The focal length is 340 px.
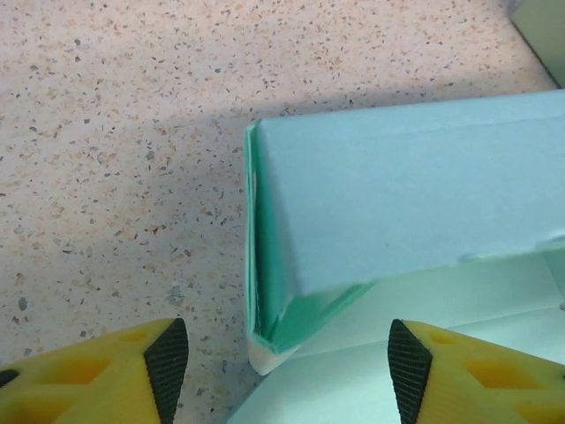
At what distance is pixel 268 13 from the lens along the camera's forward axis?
210 millimetres

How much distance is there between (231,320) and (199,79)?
0.423 feet

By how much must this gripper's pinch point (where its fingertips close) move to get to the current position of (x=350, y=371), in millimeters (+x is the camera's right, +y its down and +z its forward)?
(28, 34, 53)

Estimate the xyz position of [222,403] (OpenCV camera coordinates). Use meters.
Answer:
(-0.024, 0.079, 0.140)

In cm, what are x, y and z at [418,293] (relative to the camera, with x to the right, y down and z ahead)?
(6.3, 3.8, 16.0)

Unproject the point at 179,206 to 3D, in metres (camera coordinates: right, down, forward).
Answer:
(-0.050, -0.003, 0.166)

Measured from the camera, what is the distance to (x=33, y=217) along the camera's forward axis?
158 mm

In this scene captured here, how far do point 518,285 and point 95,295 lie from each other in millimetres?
197

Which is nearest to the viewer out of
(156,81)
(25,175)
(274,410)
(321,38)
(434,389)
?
(434,389)

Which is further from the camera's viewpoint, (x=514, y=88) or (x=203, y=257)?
(x=514, y=88)

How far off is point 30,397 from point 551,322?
20.0 centimetres

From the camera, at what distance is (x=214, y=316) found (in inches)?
5.94

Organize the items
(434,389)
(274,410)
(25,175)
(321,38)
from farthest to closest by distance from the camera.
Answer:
(321,38) > (25,175) > (274,410) > (434,389)

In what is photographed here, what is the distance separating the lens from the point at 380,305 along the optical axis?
0.512 feet

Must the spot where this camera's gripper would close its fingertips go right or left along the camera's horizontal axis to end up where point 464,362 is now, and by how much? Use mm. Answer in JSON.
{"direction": "right", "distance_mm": 35}

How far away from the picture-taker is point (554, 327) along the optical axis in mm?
161

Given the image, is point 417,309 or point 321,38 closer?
point 417,309

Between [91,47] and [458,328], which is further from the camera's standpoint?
[91,47]

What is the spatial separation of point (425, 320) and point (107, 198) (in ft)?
0.53

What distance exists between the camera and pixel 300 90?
19.4 cm

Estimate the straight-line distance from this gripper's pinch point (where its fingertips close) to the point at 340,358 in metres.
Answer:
0.07

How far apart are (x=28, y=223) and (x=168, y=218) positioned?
0.207 feet

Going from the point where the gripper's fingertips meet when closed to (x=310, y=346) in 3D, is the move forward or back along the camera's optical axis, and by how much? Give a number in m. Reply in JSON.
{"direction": "forward", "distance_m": 0.055}

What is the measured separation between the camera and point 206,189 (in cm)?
17.0

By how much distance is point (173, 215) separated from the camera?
6.46 inches

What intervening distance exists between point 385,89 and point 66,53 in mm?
180

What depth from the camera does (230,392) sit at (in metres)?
0.14
